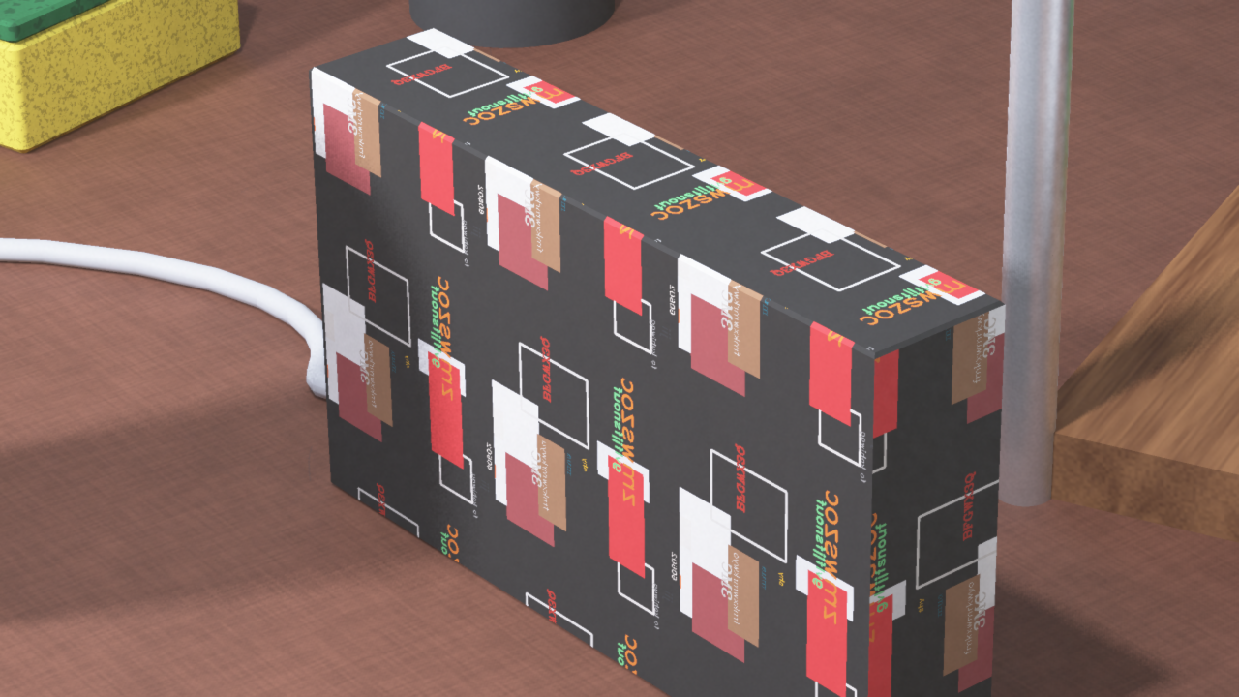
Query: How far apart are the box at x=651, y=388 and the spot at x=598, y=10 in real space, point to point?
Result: Best guess: 35.9 cm.
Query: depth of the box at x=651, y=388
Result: It's about 78.0 cm away.
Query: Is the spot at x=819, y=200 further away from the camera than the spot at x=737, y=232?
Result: Yes.
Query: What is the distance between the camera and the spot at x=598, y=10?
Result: 112.3 cm or so.
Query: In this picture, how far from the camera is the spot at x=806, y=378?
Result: Around 73.9 cm.
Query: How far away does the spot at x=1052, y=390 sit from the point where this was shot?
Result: Roughly 86.7 cm.
